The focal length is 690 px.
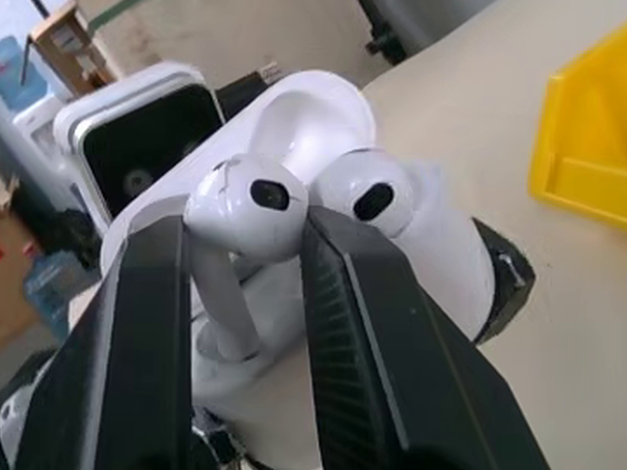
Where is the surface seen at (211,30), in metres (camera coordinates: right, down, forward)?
(-0.143, -0.290, 0.947)

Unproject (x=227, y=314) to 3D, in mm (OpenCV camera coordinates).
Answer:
(-13, 12, 104)

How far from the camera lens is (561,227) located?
0.421 meters

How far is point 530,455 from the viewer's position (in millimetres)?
66

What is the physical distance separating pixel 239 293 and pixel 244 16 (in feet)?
3.001

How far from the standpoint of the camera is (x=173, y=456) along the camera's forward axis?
0.061 metres

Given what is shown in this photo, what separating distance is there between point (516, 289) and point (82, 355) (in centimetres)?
9.4

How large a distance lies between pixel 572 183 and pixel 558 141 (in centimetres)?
2.3

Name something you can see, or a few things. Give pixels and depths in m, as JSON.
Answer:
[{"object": "earbud", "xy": [244, 195], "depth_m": 0.096}]

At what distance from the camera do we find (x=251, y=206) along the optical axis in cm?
9.5

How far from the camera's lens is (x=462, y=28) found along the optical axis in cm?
91.3

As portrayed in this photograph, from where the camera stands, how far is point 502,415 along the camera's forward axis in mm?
68

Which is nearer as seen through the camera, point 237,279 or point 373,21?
point 237,279

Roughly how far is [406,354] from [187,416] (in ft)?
0.072

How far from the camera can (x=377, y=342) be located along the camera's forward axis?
0.070 m

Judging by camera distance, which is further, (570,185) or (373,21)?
(373,21)

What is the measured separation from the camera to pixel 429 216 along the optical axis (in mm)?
111

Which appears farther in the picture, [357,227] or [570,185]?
[570,185]
